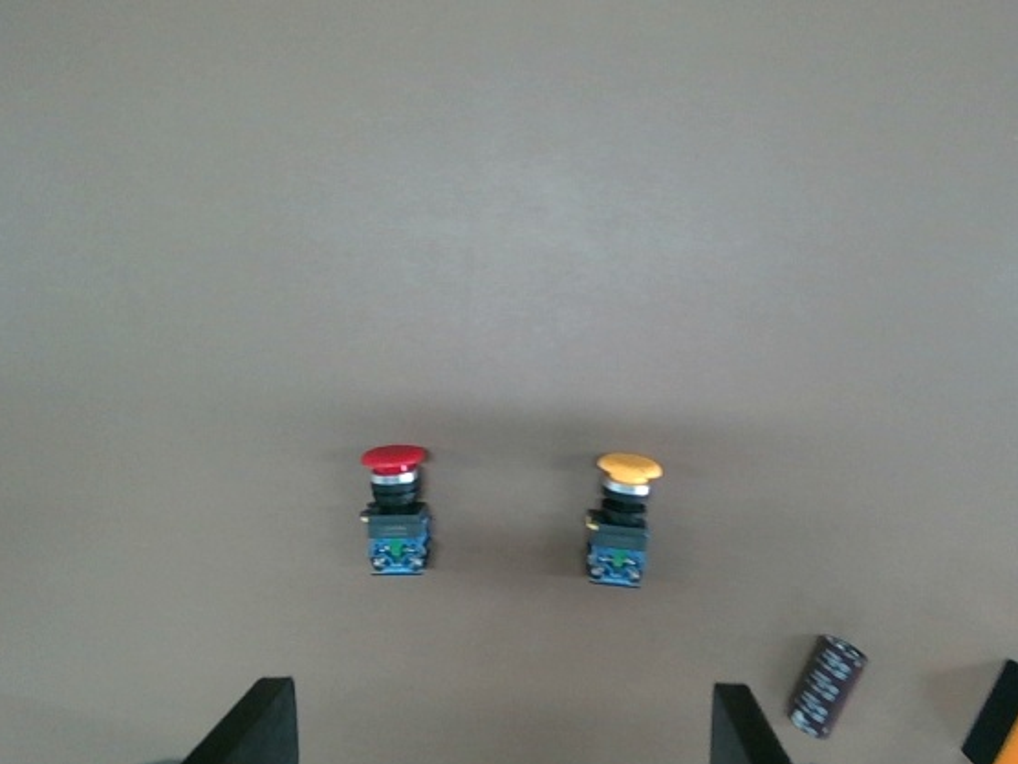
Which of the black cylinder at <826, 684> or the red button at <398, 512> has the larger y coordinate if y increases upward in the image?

the red button

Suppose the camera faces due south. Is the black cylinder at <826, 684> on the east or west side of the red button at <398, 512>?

west

